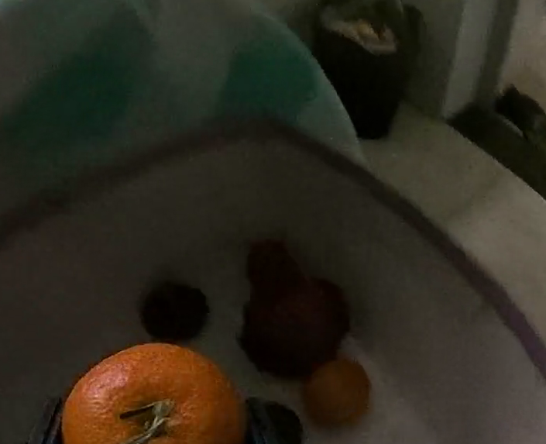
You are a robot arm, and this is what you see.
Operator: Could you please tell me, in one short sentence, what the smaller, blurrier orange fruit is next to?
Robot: It is next to a dark red, rounded object.
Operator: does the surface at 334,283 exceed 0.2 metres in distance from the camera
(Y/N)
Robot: Y
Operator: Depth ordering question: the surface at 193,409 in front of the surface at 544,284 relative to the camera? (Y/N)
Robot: Y
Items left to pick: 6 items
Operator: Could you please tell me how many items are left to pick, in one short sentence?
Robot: There are 6 items left to pick.
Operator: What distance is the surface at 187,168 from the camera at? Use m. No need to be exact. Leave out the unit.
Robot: 0.27
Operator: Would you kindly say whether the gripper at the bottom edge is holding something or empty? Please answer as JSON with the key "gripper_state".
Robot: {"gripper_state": "holding something"}
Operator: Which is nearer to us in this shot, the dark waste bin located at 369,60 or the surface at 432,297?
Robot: surface at 432,297
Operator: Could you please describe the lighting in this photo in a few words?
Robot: Dim, with dark shadows
